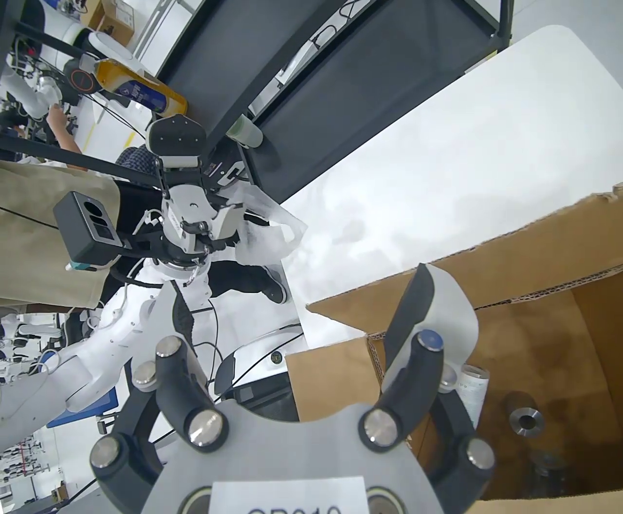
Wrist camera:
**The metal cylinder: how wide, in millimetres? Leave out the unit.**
39

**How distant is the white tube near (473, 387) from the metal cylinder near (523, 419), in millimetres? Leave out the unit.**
70

